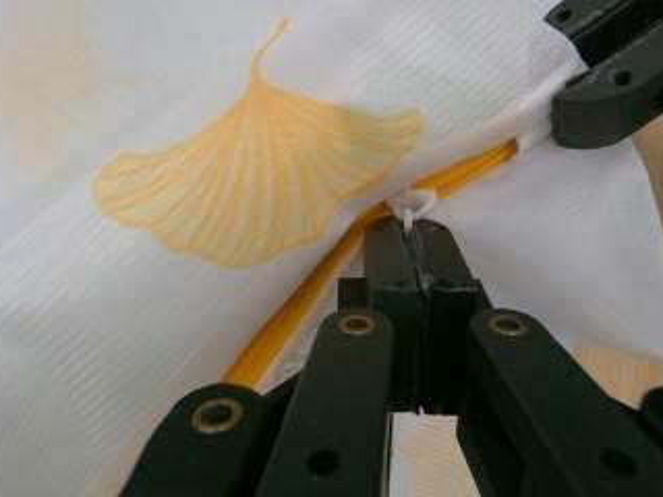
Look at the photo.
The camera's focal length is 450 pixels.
From the camera's point of view, is the spot at [295, 417] or the orange zipper at [303, 299] farther away?
The orange zipper at [303, 299].
Quick one: depth of the spot at [400, 444]?
129 mm.
Which has the lower depth value, the spot at [558, 450] or the spot at [96, 77]?
The spot at [558, 450].
Quick one: depth of the spot at [415, 121]?
124 mm.
For this image, determine the depth of the spot at [541, 181].
137 mm.
